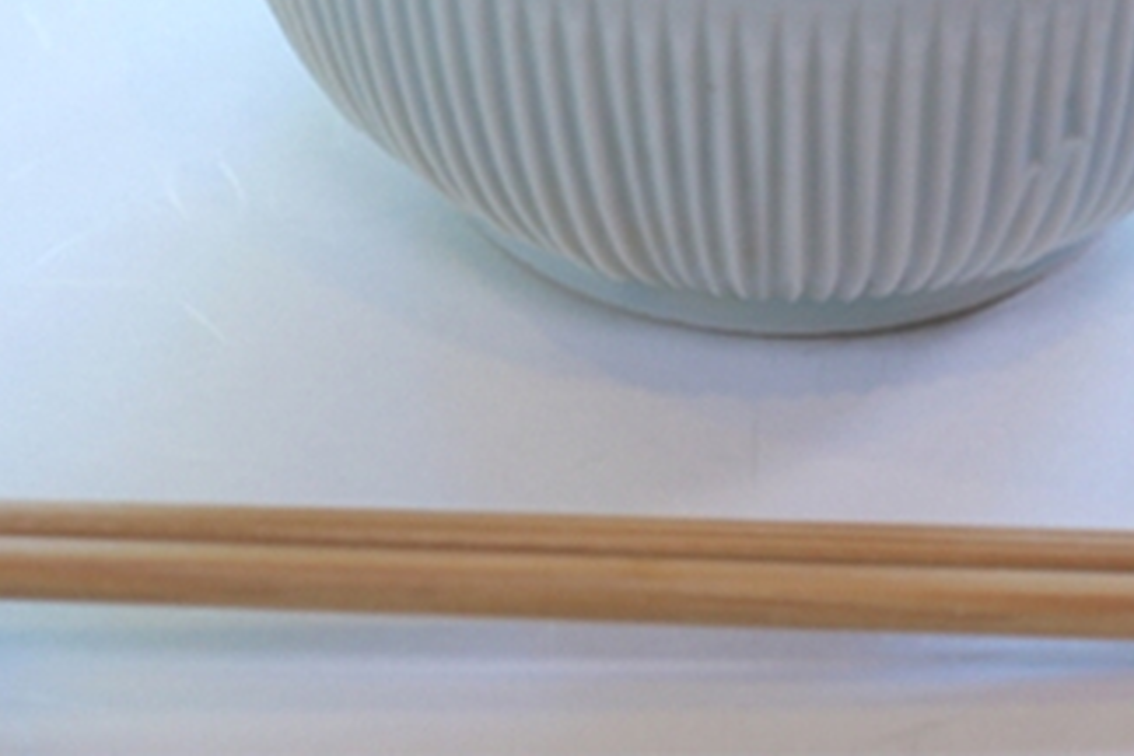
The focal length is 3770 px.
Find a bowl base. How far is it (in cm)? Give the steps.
Pixel: (778, 313)
Edge pixels: (484, 229), (1072, 257)
Span in pixels = √((1072 - 484)² + (257 - 229)²) = 589 px
Real span ≈ 5.9 cm
Distance from the camera = focal length · real span / span in pixels = 3770 · 5.9 / 589 = 37.8 cm
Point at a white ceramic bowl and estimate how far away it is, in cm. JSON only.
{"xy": [799, 29], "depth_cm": 33.5}
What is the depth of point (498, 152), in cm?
35.6
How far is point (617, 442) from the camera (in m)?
0.371
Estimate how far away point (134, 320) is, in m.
0.385
